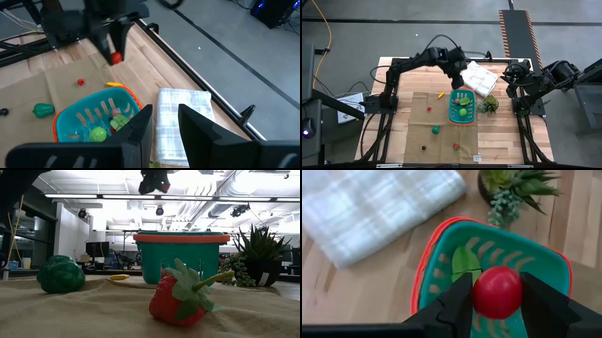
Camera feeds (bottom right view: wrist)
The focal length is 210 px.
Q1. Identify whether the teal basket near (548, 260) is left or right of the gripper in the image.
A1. right

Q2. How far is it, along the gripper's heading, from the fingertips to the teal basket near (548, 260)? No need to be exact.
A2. approx. 9 in

